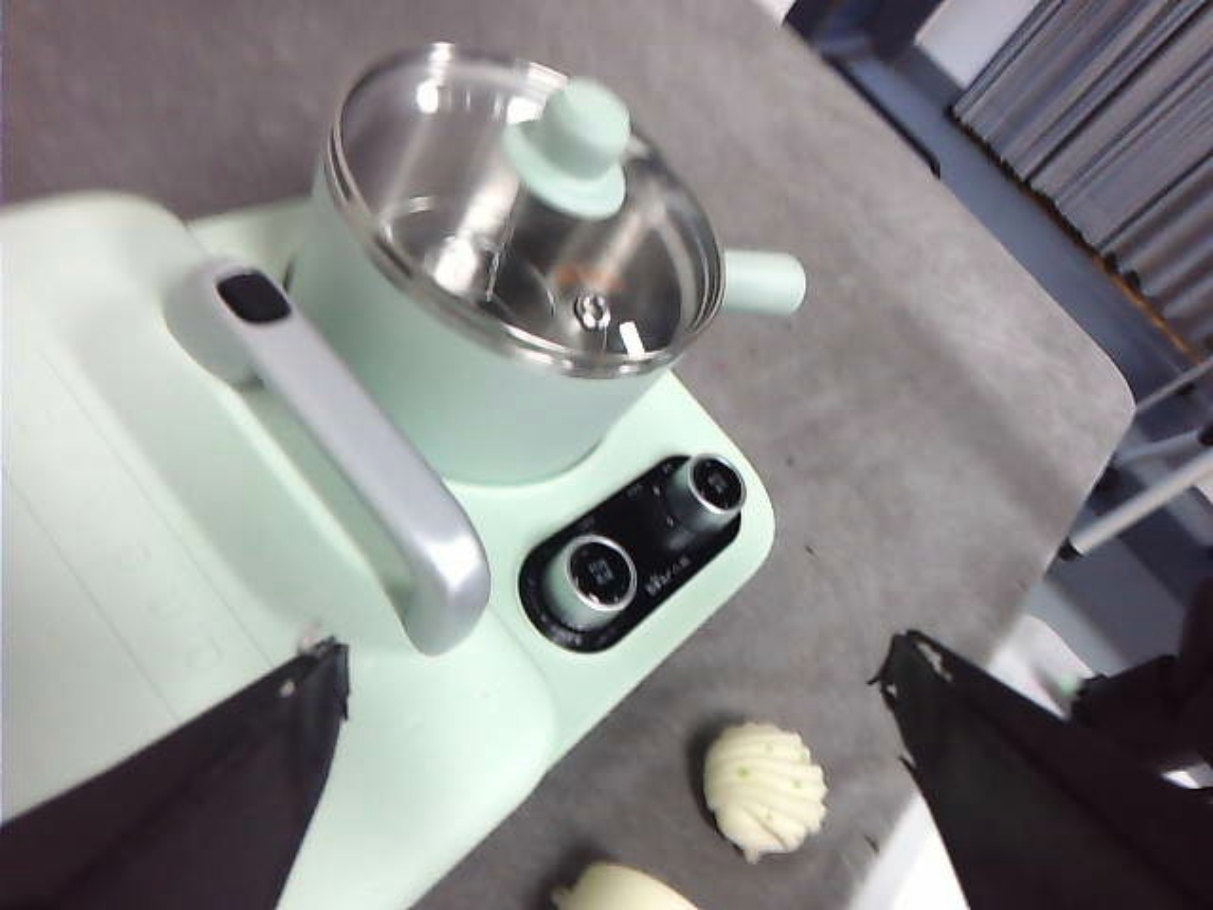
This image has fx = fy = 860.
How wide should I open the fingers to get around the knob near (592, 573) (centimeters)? 3.6
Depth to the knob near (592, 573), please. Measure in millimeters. 330
